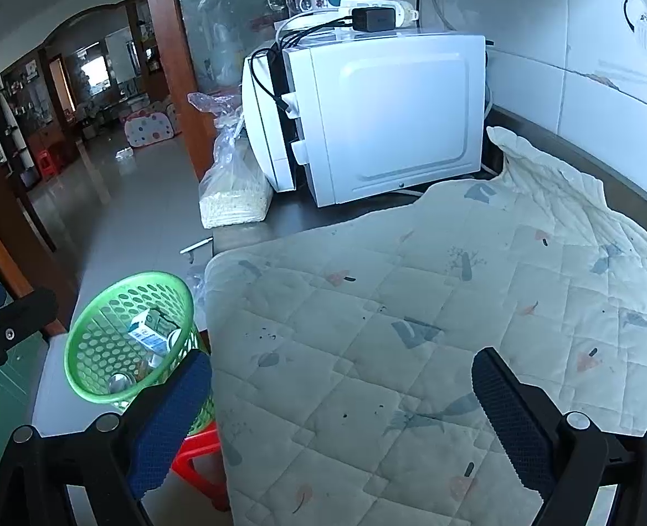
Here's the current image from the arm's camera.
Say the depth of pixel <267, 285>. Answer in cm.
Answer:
The camera is 41.3 centimetres from pixel <267, 285>.
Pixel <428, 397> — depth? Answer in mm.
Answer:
Pixel <428, 397> sits about 278 millimetres away.
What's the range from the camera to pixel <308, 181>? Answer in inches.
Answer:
21.1 inches.
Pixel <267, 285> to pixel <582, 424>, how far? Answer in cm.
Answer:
About 37.8 centimetres apart.
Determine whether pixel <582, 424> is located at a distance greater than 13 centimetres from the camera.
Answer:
no
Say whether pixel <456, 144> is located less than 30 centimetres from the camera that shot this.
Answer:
no
